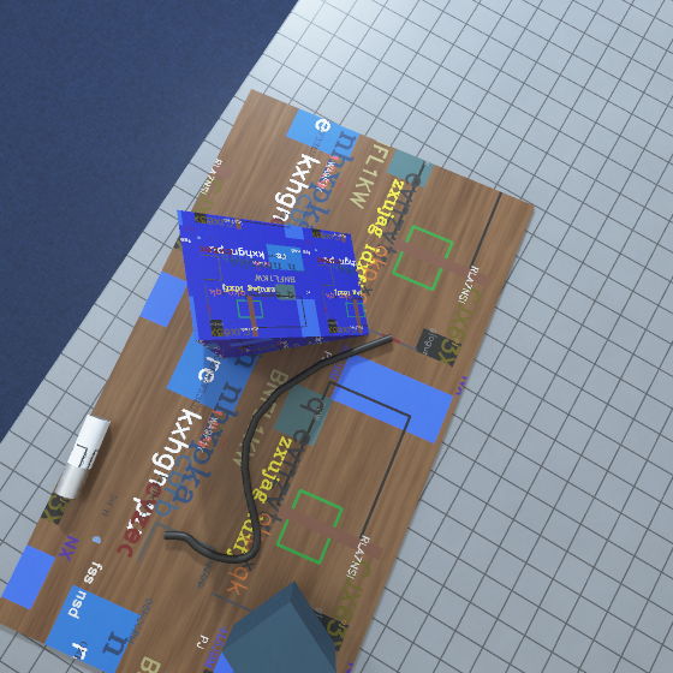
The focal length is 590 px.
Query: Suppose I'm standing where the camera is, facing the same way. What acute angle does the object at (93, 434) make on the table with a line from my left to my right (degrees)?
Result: About 70 deg
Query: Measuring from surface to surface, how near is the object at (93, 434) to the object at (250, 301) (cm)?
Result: About 8.0 cm
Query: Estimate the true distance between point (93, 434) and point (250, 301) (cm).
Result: About 13.3 cm
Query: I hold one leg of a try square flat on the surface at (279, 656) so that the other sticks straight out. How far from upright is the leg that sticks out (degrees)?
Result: About 0 deg
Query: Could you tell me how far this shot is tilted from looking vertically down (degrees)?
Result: About 9 deg
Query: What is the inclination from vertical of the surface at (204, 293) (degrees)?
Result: About 48 deg
